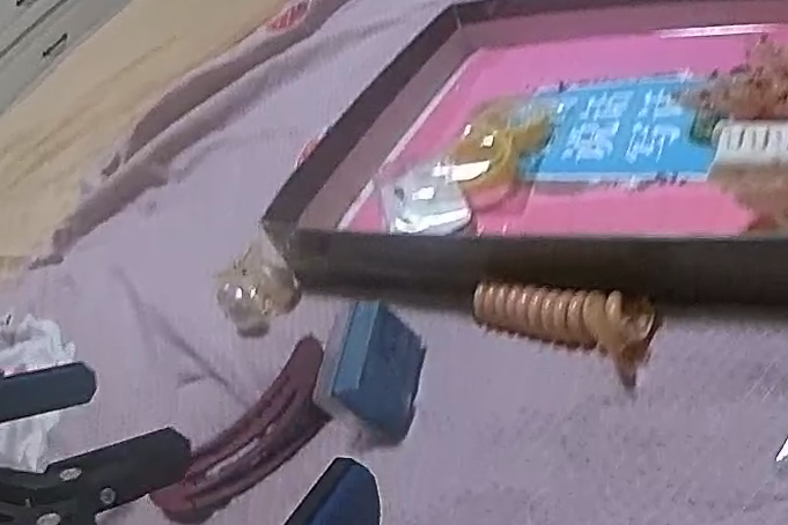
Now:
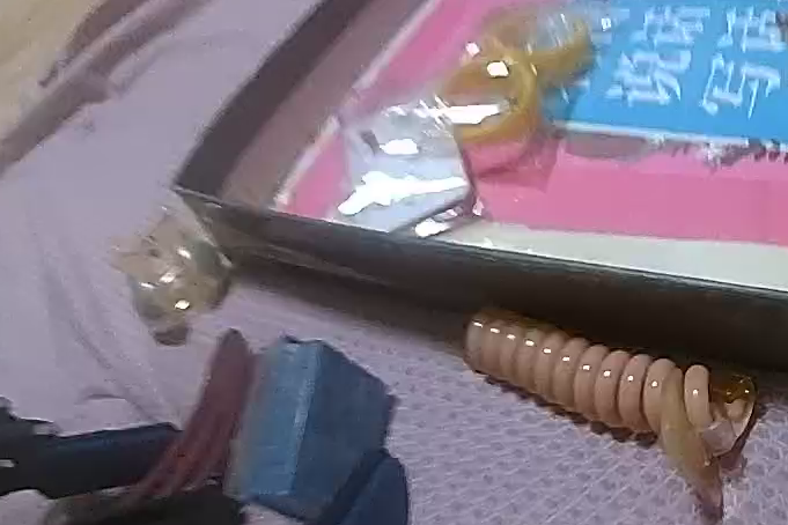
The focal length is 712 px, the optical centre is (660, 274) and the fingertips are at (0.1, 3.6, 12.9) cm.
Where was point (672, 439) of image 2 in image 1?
[600, 333]
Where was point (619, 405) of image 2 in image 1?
[568, 322]
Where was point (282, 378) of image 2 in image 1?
[354, 324]
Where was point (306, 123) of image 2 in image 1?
[352, 185]
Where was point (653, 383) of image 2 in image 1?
[588, 305]
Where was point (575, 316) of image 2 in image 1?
[542, 276]
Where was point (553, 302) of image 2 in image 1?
[527, 267]
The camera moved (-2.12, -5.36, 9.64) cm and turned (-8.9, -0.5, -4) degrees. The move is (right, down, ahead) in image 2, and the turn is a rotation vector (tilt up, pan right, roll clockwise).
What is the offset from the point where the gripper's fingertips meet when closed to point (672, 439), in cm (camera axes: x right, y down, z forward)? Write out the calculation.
In image 1: (600, 333)
Lens distortion: small
Corrected for the turn = (600, 333) rotated by (8.9, 0.5, 4) degrees = (606, 218)
Disparity in y = 218 − 439 = -221 px
Pixels from centre = 218 − 274 = -56 px
Depth = (focal length × move down − pixels from centre × move ahead) ÷ disparity = (712 × (-5.36) − (-56) × 9.64) ÷ (-221) = (-3816.32 − (-539.84)) ÷ (-221) = -3276.48 ÷ (-221) = 14.8 cm
Right of the camera = (x − centre x) × depth ÷ focal length = (672 − 660) × 14.8 ÷ 712 = 0.2 cm
Down from the camera = (y − centre y) × depth ÷ focal length = (439 − 274) × 14.8 ÷ 712 = 3.4 cm
Offset = (right, down, depth) − fingertips = (0.2, 3.4, 14.8) − (0.1, 3.6, 12.9) = (0.1, -0.2, 1.9) cm
Between the fingers? no
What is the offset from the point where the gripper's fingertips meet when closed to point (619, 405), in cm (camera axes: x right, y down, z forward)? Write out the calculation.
In image 1: (568, 322)
Lens distortion: small
Corrected for the turn = (568, 322) rotated by (8.9, 0.5, 4) degrees = (575, 205)
Disparity in y = 205 − 405 = -200 px
Pixels from centre = 205 − 274 = -69 px
Depth = (focal length × move down − pixels from centre × move ahead) ÷ disparity = (712 × (-5.36) − (-69) × 9.64) ÷ (-200) = (-3816.32 − (-665.16)) ÷ (-200) = -3151.16 ÷ (-200) = 15.8 cm
Right of the camera = (x − centre x) × depth ÷ focal length = (619 − 660) × 15.8 ÷ 712 = -0.9 cm
Down from the camera = (y − centre y) × depth ÷ focal length = (405 − 274) × 15.8 ÷ 712 = 2.9 cm
Offset = (right, down, depth) − fingertips = (-0.9, 2.9, 15.8) − (0.1, 3.6, 12.9) = (-1.0, -0.7, 2.9) cm
Between the fingers? no
